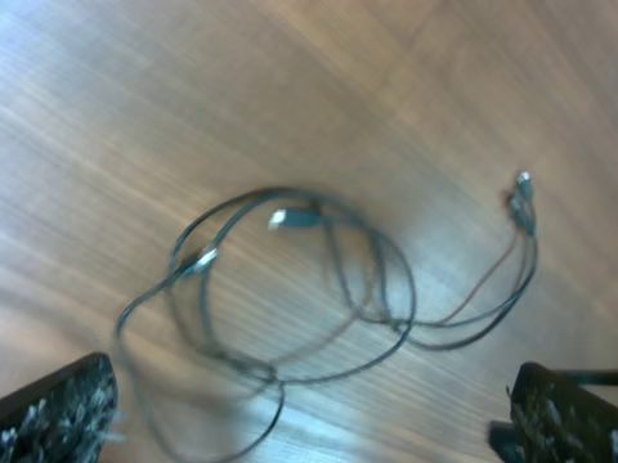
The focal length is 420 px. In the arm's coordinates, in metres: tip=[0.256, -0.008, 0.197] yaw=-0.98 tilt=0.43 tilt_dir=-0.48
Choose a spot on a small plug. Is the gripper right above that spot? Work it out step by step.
Small plug: at (295, 217)
Where the gripper would land: (204, 208)
Gap right in the image: about 0.067 m
Gap up in the image: about -0.012 m
Image right, in the arm's axes = (cos(yaw), sin(yaw)) = (cos(-0.98), sin(-0.98)) = (0.557, -0.830)
Image up, in the arm's axes = (-sin(yaw), cos(yaw)) = (0.830, 0.557)
Move = gap right * image right + gap up * image up = 0.067 * (0.557, -0.830) + (-0.012) * (0.830, 0.557) = (0.027, -0.062) m
Goal = tip + move = (0.256, -0.008) + (0.027, -0.062) = (0.283, -0.070) m
Distance to move = sqrt(0.027^2 + (-0.062)^2) = 0.068 m
Lined up (within 0.02 m)? 0.068 >= 0.02, so no
